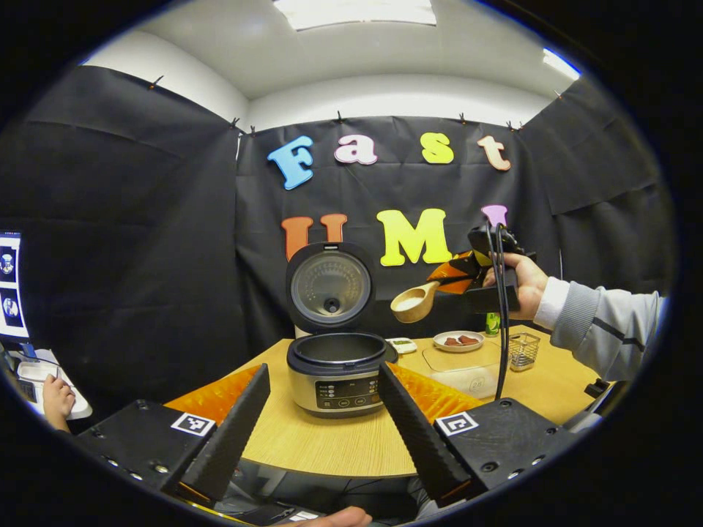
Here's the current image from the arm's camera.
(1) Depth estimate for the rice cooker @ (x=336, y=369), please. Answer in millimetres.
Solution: Approx. 354 millimetres.
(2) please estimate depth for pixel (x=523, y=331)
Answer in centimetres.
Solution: Approx. 72.6 centimetres.
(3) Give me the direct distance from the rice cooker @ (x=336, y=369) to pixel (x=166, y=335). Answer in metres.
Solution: Approx. 0.729 metres.
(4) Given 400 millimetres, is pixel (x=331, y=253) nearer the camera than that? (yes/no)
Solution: No.
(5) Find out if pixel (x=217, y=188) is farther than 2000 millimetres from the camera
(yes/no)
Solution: No.
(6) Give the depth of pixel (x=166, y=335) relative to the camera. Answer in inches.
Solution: Approx. 24.9 inches.
